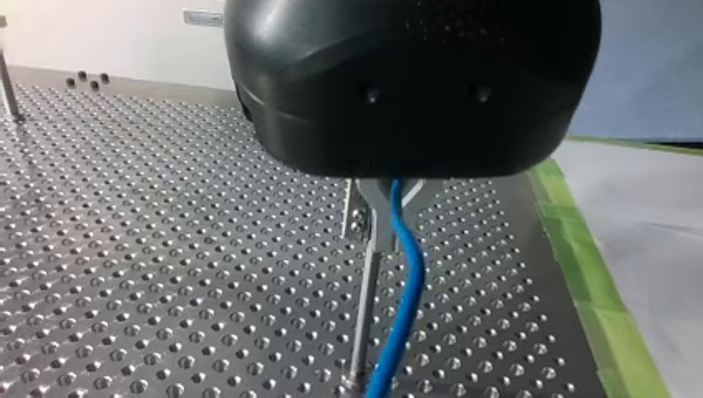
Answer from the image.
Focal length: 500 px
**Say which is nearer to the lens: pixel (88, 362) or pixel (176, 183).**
pixel (88, 362)

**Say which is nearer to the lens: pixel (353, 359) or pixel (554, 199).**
pixel (353, 359)

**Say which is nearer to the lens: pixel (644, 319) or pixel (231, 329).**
pixel (231, 329)

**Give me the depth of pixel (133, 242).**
38.5cm

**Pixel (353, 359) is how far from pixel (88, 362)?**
15.2cm

